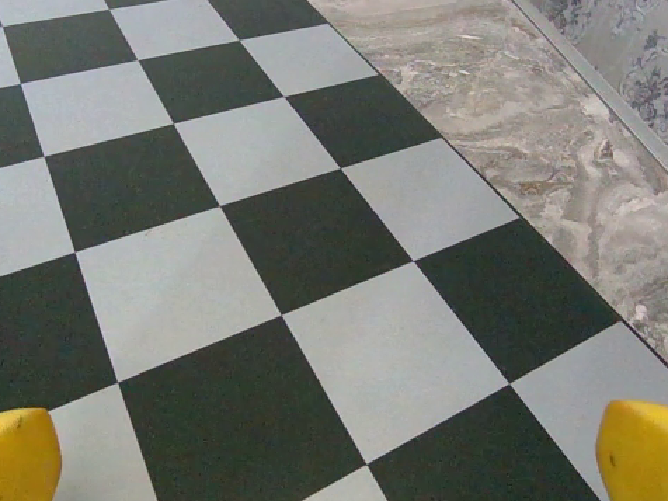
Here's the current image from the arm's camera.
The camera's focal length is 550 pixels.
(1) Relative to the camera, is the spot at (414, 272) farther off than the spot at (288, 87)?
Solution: No.
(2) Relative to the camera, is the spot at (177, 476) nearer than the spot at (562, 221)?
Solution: Yes.
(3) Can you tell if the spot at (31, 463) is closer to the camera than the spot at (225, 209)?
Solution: Yes.
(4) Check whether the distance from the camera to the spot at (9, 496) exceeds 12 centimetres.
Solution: No.
